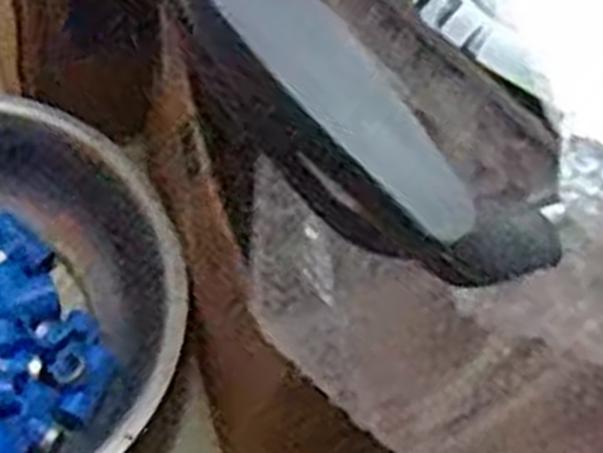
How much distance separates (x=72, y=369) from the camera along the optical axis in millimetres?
846

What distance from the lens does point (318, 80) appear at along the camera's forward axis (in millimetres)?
219

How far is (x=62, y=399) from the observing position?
0.835 m

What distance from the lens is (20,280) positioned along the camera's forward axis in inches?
35.11

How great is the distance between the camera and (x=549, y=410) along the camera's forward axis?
309mm

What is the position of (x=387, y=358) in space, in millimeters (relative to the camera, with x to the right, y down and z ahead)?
(24, 38, 340)

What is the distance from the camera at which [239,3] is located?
0.223 metres

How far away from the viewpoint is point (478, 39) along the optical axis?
0.798 feet

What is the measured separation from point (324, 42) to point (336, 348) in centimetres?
14.6

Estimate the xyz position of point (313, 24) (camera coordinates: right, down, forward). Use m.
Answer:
(0.003, -0.041, 0.229)

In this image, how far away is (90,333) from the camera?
0.895m

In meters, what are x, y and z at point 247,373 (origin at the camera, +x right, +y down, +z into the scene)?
(-0.042, 0.110, 0.868)

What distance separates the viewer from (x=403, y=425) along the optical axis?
13.27 inches
